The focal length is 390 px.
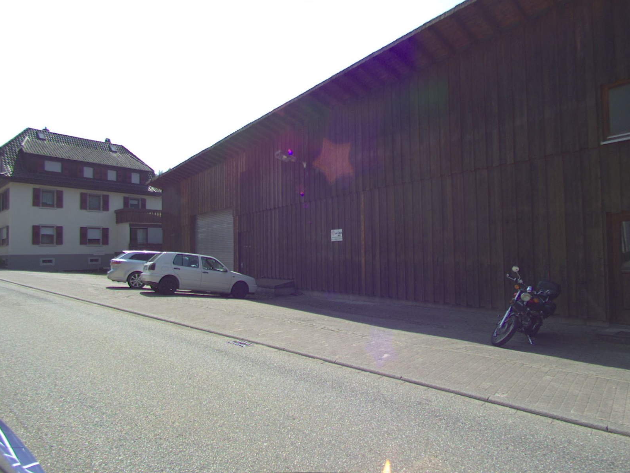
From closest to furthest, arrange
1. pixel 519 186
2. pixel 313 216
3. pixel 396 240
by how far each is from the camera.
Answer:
pixel 519 186 < pixel 396 240 < pixel 313 216

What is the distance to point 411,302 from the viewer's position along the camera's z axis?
442 inches

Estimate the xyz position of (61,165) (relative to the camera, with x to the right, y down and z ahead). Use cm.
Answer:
(-2167, -591, 3330)

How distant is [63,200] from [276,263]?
25.9 meters

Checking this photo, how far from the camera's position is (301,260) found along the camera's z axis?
50.1ft

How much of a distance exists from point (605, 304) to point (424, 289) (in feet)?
13.5

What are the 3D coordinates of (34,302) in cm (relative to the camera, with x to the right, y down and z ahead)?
(-781, 178, 1084)

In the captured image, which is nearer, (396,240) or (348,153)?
(396,240)

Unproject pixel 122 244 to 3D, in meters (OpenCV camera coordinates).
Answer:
(-17.48, 0.71, 35.44)

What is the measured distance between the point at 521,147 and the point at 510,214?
1.46m

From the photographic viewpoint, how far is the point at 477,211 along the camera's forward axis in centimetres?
956

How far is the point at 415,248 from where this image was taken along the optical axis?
11033mm

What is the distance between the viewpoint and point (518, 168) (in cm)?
884

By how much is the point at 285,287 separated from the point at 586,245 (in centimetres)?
1024

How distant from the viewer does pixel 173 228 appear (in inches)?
1086

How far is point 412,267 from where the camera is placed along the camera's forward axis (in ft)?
36.3

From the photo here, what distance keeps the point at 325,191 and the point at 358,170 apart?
5.89ft

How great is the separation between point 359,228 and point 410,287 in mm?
2673

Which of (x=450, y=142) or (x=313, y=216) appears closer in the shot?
(x=450, y=142)

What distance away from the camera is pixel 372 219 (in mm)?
12324

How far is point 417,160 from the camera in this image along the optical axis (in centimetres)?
1094

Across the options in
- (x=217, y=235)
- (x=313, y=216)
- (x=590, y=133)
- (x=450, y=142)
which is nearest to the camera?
(x=590, y=133)

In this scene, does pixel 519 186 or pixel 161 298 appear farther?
pixel 161 298
